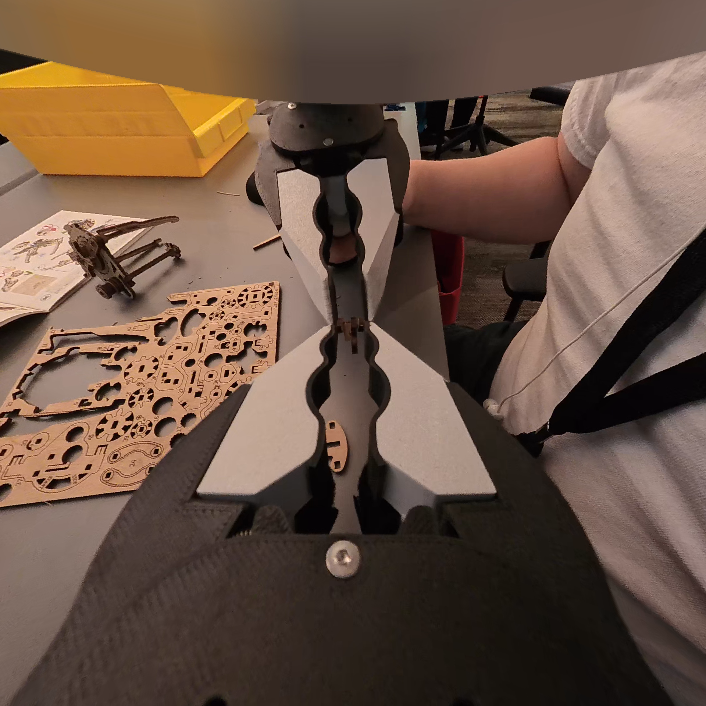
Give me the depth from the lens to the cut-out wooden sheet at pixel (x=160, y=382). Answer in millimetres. ~204 mm
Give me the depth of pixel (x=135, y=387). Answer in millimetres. ~203 mm
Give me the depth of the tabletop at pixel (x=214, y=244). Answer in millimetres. ~312 mm
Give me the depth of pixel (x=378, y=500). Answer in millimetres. ~157 mm
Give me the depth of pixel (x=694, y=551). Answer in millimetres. ~117 mm
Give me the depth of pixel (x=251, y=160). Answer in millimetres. ~446 mm
